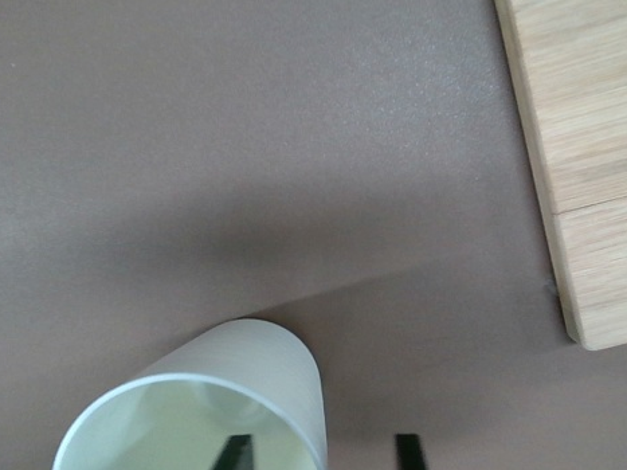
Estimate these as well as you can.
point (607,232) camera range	17.9 cm.
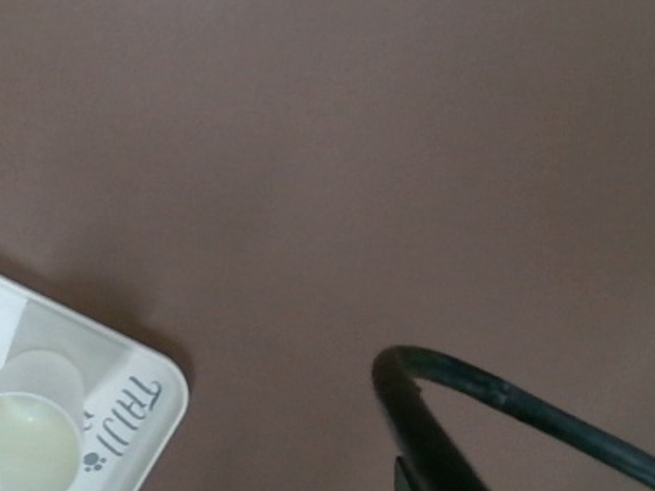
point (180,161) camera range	41.8 cm.
